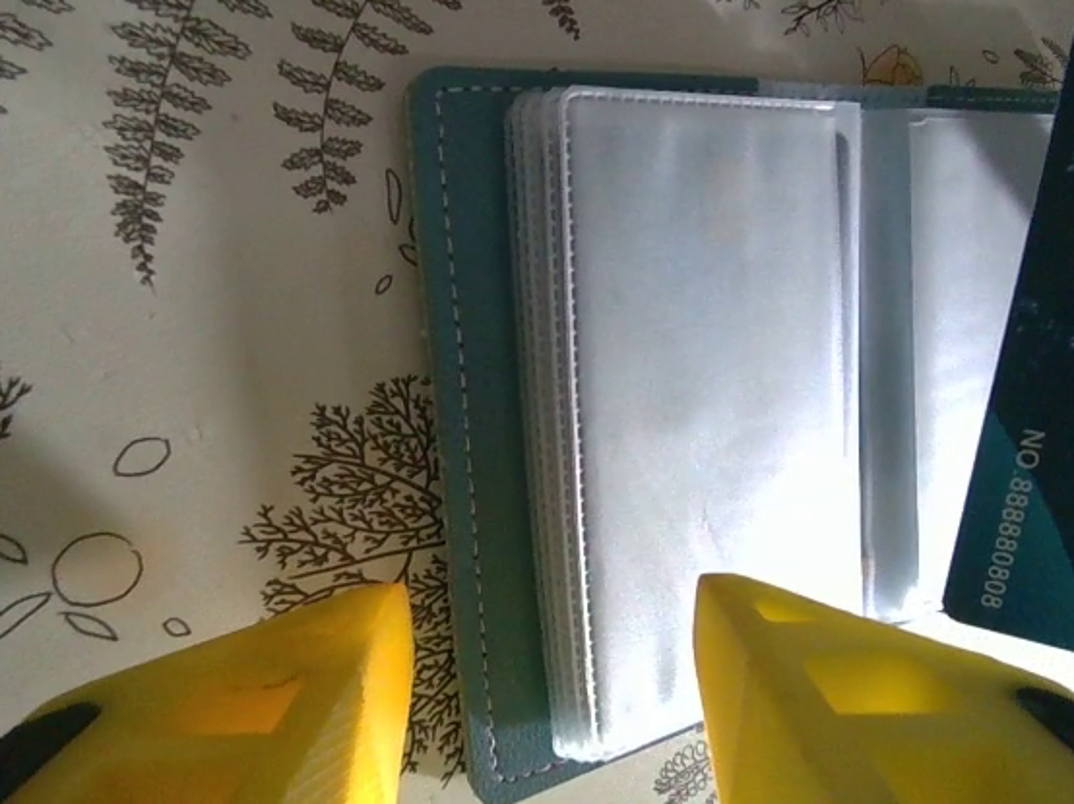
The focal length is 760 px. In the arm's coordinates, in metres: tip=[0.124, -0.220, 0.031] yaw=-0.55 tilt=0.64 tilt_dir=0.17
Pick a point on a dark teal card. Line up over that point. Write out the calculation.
Dark teal card: at (1057, 320)
Going straight down, the gripper lands at: (512, 586)
Offset right in the image ~ 0.064 m
Offset up in the image ~ 0.036 m
Image right, in the arm's axes = (cos(yaw), sin(yaw)) = (cos(-0.55), sin(-0.55)) = (0.853, -0.523)
Image up, in the arm's axes = (-sin(yaw), cos(yaw)) = (0.523, 0.853)
Move = offset right * image right + offset up * image up = 0.064 * (0.853, -0.523) + 0.036 * (0.523, 0.853) = (0.073, -0.003) m
New position = tip + move = (0.124, -0.220) + (0.073, -0.003) = (0.197, -0.223) m
Distance to move = sqrt(0.073**2 + (-0.003)**2) = 0.073 m
Lined up before moving (within 0.02 m)? 0.073 >= 0.02, so no
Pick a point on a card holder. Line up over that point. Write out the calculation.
Card holder: at (475, 417)
Going straight down, the gripper lands at: (512, 586)
Offset right in the image ~ -0.004 m
Offset up in the image ~ 0.024 m
Image right, in the arm's axes = (cos(yaw), sin(yaw)) = (cos(-0.55), sin(-0.55)) = (0.853, -0.523)
Image up, in the arm's axes = (-sin(yaw), cos(yaw)) = (0.523, 0.853)
Move = offset right * image right + offset up * image up = -0.004 * (0.853, -0.523) + 0.024 * (0.523, 0.853) = (0.009, 0.023) m
New position = tip + move = (0.124, -0.220) + (0.009, 0.023) = (0.133, -0.197) m
Distance to move = sqrt(0.009**2 + 0.023**2) = 0.025 m
Lined up before moving (within 0.02 m)? 0.025 >= 0.02, so no
